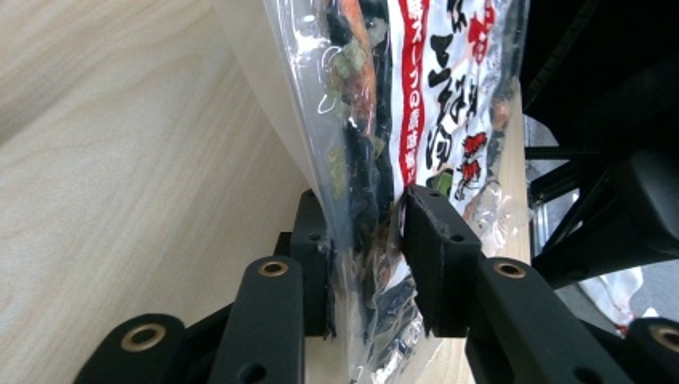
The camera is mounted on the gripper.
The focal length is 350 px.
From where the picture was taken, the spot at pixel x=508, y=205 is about 0.244 m away.
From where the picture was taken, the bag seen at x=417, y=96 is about 0.109 m away.
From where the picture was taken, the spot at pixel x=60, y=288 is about 0.112 m away.
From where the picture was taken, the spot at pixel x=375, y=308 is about 0.109 m away.
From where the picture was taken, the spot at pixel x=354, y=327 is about 0.101 m away.
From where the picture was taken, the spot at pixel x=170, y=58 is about 0.168 m away.
